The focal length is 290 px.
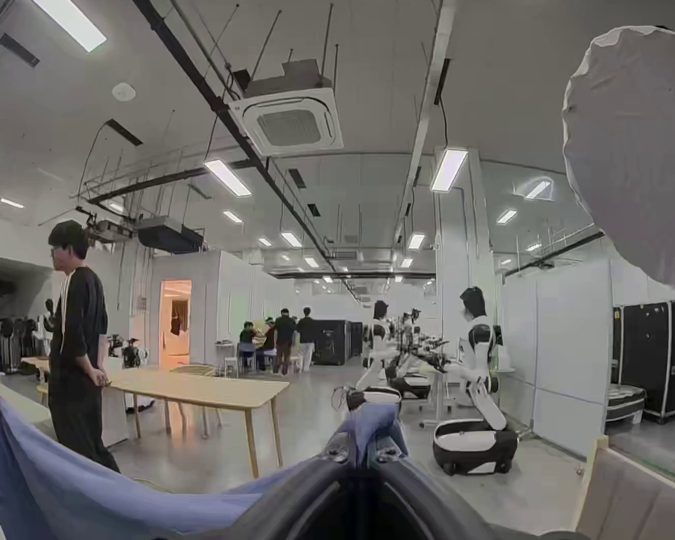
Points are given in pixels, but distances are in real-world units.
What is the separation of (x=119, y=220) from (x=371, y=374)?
7256 mm

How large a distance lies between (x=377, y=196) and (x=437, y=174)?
4188mm

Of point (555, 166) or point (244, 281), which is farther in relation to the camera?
point (244, 281)

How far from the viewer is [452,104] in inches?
175.57

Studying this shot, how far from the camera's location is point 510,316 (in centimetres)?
305.2

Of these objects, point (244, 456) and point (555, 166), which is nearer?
point (244, 456)

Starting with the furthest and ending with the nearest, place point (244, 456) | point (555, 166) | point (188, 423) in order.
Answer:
point (555, 166), point (188, 423), point (244, 456)

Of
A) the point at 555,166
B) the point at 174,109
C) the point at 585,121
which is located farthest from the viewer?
the point at 555,166

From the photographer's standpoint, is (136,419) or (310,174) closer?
(136,419)

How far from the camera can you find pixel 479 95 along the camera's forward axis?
13.347 ft

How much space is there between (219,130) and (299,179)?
106.29 inches

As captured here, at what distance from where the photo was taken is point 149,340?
6884 millimetres

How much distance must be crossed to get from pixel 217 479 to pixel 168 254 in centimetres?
709.1

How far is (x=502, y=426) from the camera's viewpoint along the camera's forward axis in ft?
6.018

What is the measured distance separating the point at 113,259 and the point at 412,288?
332.53 inches

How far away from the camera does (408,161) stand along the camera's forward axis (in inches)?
250.91

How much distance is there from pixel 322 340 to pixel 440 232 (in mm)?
4316

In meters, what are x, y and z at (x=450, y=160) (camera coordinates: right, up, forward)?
(1.463, 1.510, 3.546)

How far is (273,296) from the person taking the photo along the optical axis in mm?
8402

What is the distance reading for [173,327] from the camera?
7.153 m

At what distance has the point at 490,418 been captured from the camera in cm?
188.8

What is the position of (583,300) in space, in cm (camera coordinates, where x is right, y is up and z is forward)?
(210.0, -17.8, 187.1)

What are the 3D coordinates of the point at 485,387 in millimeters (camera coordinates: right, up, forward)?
(1189, -913, 1976)
